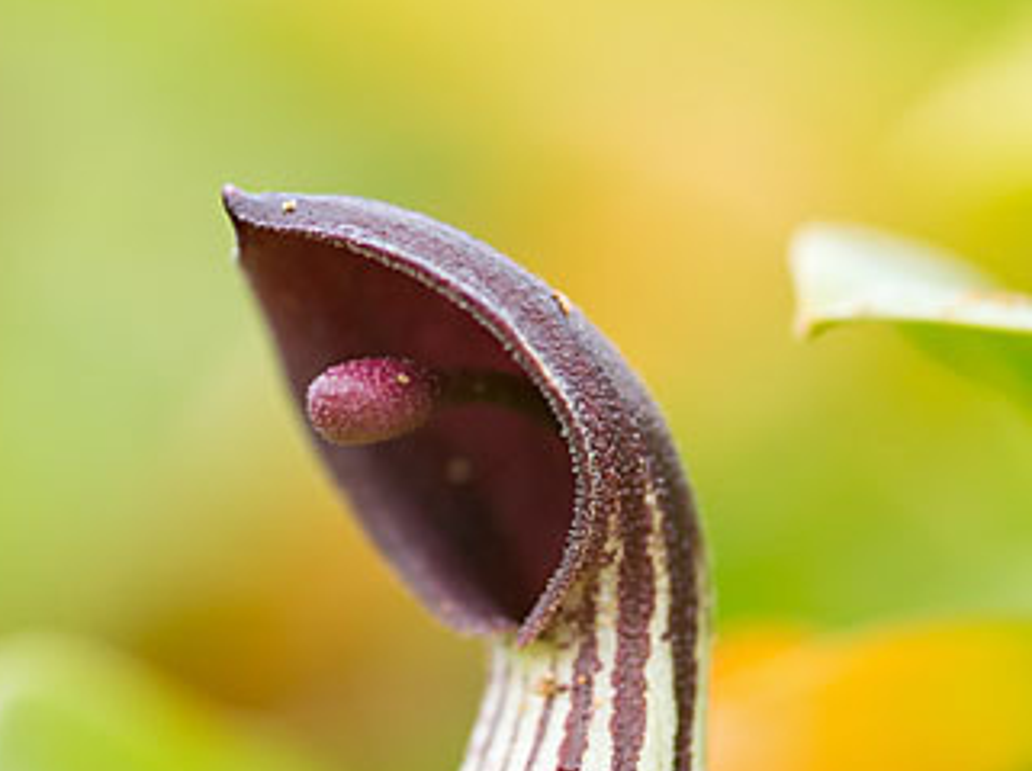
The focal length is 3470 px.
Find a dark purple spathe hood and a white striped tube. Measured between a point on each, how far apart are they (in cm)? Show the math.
Dark purple spathe hood: at (470, 457), depth ≈ 14.2 cm
White striped tube: at (567, 676), depth ≈ 13.2 cm
Difference across the image ≈ 1.0 cm
Depth difference = 14.2 − 13.2 = 1.0 cm
Total distance = √(difference across the image² + depth difference²) = √(1.0² + 1.0²) = 1.4 cm
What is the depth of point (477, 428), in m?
0.141
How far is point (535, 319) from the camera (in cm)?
12.7
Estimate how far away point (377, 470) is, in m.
0.143
